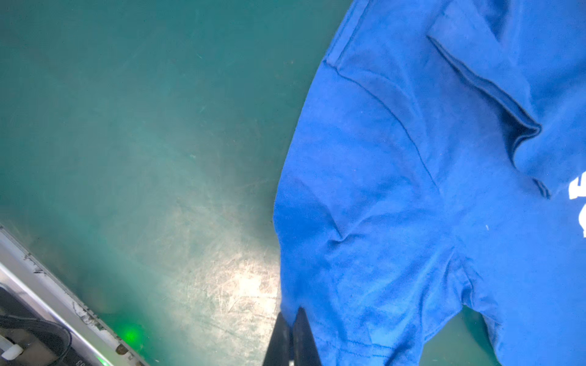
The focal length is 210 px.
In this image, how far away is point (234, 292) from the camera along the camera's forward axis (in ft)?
0.537

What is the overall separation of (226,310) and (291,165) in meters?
0.120

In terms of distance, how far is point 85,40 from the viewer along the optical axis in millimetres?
146

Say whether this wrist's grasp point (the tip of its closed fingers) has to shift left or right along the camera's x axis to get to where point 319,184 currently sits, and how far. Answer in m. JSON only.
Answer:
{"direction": "right", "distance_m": 0.022}

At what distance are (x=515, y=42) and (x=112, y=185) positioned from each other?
30.9 centimetres

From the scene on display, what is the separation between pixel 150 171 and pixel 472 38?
0.816 feet

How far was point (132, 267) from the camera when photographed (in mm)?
158

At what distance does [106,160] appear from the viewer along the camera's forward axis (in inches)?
5.98

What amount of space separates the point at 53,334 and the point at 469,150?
1.104 ft

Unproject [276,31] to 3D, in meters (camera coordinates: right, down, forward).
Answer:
(-0.011, -0.107, 0.152)

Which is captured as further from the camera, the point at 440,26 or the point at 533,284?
the point at 533,284

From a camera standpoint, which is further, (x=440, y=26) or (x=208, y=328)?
(x=208, y=328)

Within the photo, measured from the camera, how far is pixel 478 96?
15.0 centimetres

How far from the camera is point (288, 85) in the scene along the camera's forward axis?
0.154 meters

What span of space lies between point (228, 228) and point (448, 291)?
0.180 metres

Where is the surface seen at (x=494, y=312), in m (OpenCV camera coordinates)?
(0.166, 0.095, 0.166)

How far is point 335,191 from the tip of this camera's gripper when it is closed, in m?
0.083

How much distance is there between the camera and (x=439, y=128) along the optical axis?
0.152 meters

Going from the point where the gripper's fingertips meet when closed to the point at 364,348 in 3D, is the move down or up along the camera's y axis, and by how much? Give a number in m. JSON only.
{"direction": "down", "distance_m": 0.066}

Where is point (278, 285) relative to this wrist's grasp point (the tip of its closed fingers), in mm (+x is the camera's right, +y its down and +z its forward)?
(-9, 23, 71)

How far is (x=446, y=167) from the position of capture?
0.505 feet

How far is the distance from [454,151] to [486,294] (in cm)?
11.1

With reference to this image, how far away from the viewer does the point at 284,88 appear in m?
0.154

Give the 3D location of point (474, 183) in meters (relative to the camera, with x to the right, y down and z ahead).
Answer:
(0.140, -0.002, 0.156)
